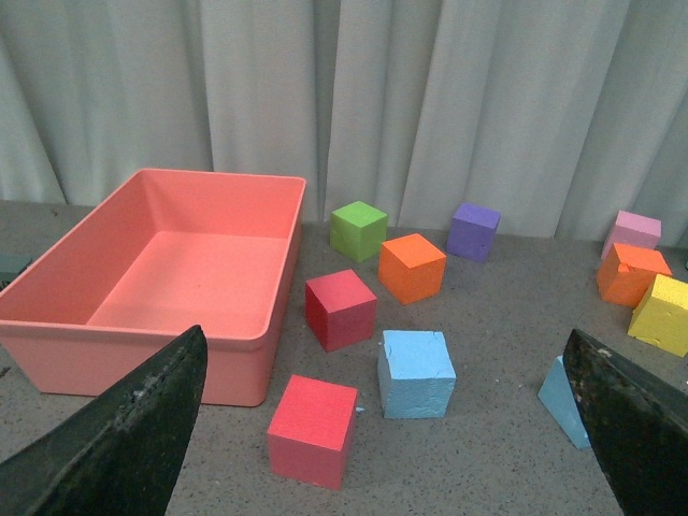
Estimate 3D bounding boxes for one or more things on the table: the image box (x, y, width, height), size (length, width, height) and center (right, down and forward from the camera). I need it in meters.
1. pink cube: [268, 375, 90, 115]; [0.062, 0.058, 0.061]; [-0.023, 0.150, 0.359] m
2. light blue cube: [377, 330, 79, 88]; [0.066, 0.056, 0.063]; [0.064, 0.117, 0.416] m

